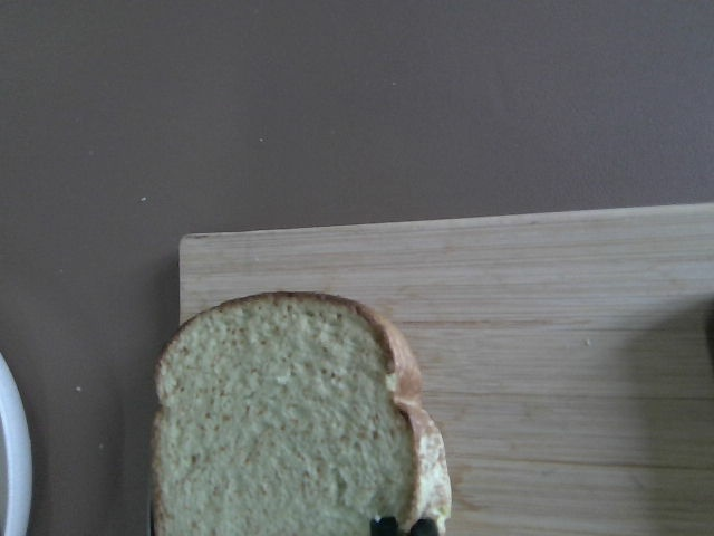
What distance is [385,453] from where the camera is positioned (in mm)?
136

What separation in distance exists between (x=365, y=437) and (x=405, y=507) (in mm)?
20

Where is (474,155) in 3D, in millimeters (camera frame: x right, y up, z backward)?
(48, 45, -212)

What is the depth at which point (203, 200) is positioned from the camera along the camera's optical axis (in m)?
0.241

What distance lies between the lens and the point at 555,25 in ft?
0.685

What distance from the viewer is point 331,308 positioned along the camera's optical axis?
148mm

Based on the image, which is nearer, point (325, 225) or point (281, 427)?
point (281, 427)

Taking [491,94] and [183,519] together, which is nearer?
[183,519]

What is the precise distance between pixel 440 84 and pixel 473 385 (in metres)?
0.124

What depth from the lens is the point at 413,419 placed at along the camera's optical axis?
0.136 m

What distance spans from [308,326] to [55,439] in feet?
0.593

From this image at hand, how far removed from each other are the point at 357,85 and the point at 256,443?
155 millimetres

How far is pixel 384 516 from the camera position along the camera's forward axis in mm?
133

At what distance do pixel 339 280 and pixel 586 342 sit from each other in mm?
94

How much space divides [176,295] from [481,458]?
0.150 metres

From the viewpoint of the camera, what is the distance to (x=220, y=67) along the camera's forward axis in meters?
0.244

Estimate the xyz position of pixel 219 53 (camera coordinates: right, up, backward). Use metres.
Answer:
(-0.066, 0.101, -0.245)

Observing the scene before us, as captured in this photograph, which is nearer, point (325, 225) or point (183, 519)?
point (183, 519)

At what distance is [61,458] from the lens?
24.9cm

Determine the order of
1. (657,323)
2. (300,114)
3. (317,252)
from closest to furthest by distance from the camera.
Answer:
(657,323), (317,252), (300,114)

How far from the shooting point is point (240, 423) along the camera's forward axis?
0.150 meters

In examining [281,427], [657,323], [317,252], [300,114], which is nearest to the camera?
[281,427]

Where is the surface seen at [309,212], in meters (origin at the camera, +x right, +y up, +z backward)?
(-0.022, 0.024, -0.228)
